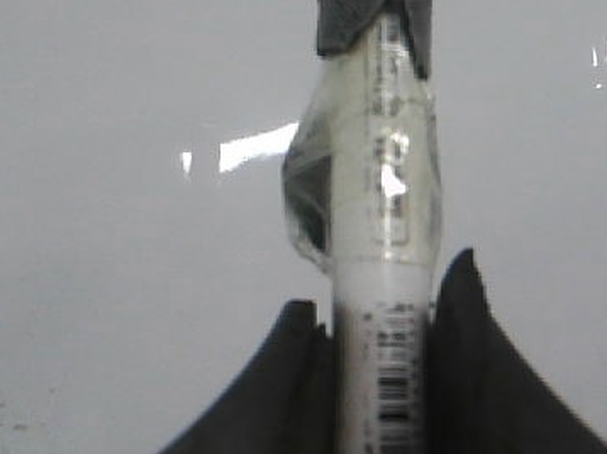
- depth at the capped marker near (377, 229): 4.7 inches
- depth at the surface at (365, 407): 4.4 inches
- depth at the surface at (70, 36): 13.7 inches
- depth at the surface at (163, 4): 14.0 inches
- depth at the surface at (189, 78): 14.0 inches
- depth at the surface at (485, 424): 3.4 inches
